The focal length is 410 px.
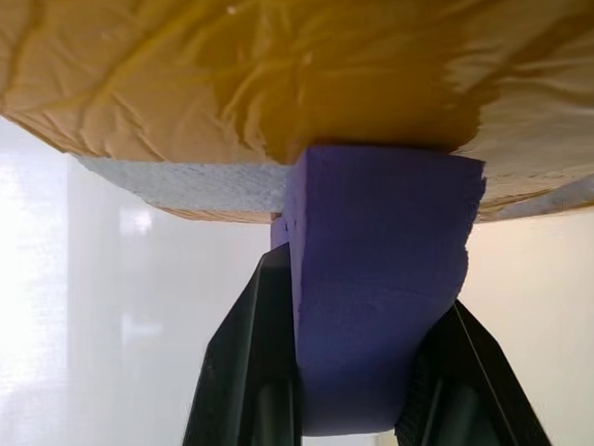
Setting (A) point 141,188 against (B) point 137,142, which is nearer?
(B) point 137,142

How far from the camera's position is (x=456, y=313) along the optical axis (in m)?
0.07

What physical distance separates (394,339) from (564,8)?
0.156ft

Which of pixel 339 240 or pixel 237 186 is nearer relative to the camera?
pixel 339 240

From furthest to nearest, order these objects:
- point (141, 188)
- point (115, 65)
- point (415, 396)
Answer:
1. point (141, 188)
2. point (415, 396)
3. point (115, 65)

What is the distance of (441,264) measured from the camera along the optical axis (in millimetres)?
60

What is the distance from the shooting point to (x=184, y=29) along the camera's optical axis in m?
0.04

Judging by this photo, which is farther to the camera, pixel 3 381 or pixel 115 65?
pixel 3 381

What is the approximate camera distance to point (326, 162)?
0.06 metres

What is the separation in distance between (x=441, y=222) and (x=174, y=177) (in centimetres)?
5.3

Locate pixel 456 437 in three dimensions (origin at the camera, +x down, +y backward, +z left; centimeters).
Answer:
(3.4, -6.3, -2.5)

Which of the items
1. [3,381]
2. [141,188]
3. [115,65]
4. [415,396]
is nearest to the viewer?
[115,65]

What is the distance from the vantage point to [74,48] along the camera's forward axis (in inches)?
1.75

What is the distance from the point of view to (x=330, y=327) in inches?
2.38

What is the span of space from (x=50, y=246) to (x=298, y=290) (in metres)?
0.52

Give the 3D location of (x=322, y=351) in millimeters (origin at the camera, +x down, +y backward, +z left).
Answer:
(20, -62, -4)

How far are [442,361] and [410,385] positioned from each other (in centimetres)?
1.0

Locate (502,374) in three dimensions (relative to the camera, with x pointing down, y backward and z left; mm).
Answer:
(23, -61, -31)

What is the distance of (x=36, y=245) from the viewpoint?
0.48 m

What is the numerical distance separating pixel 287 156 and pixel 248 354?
31 mm

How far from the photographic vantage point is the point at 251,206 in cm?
10.2

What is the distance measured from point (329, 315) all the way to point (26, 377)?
22.57 inches

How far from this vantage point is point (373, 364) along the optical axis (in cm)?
6.6
